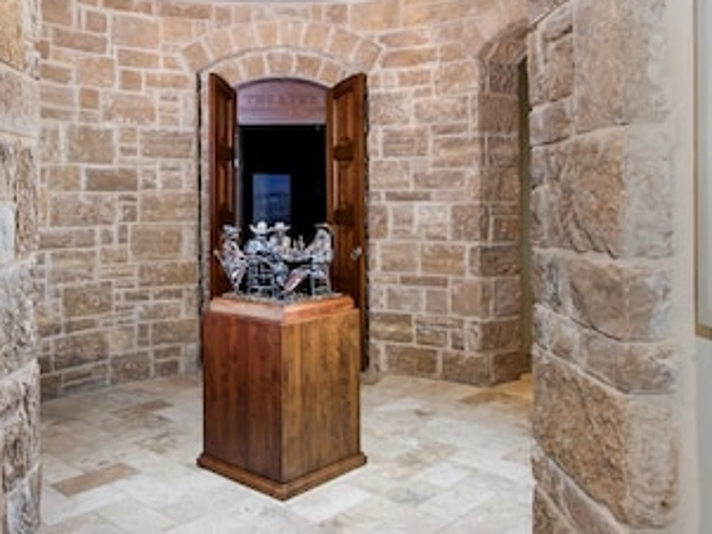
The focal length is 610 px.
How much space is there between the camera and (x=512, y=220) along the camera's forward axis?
14.4ft

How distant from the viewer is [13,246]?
46.9 inches

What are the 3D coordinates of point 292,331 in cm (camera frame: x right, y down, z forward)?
(-29, 26, 260)

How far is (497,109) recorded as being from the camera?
14.0ft

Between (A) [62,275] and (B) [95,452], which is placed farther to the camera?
(A) [62,275]

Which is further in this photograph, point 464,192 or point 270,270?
point 464,192

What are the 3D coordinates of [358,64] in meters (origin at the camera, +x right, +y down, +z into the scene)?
(-0.01, -1.49, 4.38)

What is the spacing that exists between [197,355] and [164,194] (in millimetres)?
1219

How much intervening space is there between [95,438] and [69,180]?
168cm

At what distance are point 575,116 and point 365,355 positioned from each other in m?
3.56

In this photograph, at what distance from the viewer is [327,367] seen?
9.15ft

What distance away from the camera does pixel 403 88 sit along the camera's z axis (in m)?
4.34

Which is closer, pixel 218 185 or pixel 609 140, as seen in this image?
pixel 609 140

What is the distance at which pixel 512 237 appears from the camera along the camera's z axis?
4388 mm

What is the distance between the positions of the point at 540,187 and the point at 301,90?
23.2 ft

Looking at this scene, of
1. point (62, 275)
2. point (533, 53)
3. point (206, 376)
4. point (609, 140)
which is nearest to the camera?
point (609, 140)

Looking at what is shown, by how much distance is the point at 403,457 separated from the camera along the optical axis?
3115 millimetres

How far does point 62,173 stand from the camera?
3.80 metres

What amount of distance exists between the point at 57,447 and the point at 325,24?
3.24 meters

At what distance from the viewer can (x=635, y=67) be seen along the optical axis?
1.06 m

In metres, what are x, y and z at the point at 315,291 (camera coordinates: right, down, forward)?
(-0.21, 0.10, 2.91)

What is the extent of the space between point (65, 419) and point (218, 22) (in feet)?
9.44

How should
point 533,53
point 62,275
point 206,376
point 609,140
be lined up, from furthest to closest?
point 62,275
point 206,376
point 533,53
point 609,140
